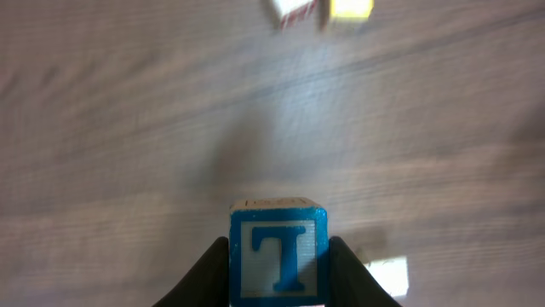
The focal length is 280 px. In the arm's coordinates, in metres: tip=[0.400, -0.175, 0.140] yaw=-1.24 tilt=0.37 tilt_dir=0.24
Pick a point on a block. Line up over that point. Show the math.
Block: pixel (278, 243)
Where the gripper would land: (270, 252)
Offset right in the image ≈ 0.002 m
Offset up in the image ≈ 0.009 m
Image right, in the arm's axes = (cos(yaw), sin(yaw)) = (cos(-1.24), sin(-1.24)) = (0.325, -0.946)
Image up, in the arm's axes = (-sin(yaw), cos(yaw)) = (0.946, 0.325)
Move = offset right × image right + offset up × image up = 0.002 × (0.325, -0.946) + 0.009 × (0.946, 0.325) = (0.009, 0.001) m
Goal = tip + move = (0.400, -0.175) + (0.009, 0.001) = (0.409, -0.174) m
Distance to move = √(0.009² + 0.001²) = 0.009 m
Lined up to begin with (within 0.02 m)? 0.009 < 0.02, so yes
